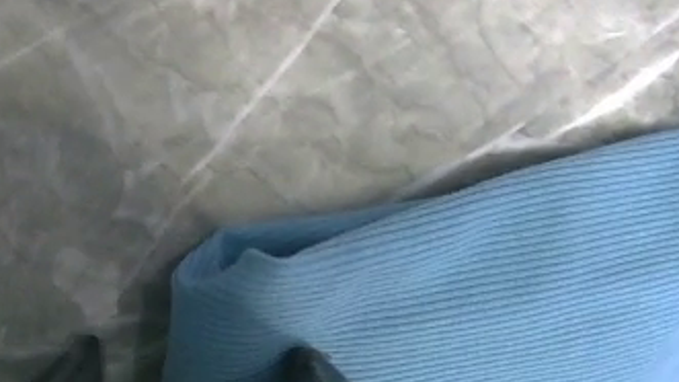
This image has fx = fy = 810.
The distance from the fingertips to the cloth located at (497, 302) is 3in.
